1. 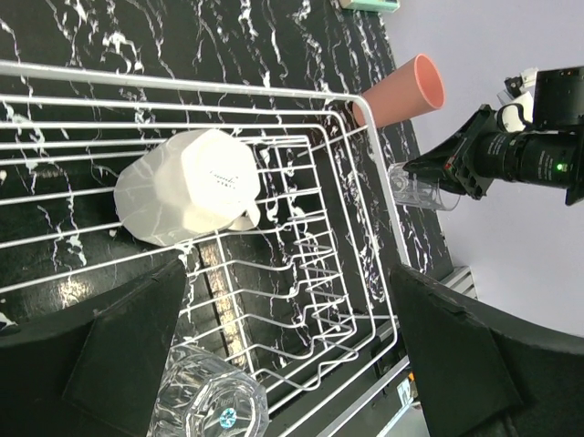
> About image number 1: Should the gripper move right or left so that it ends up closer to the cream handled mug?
left
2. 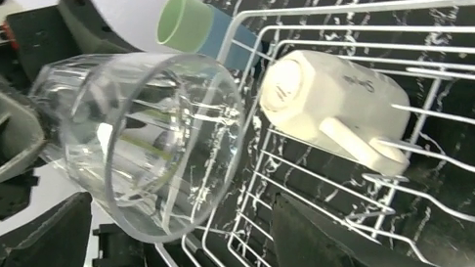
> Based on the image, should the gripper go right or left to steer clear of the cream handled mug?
left
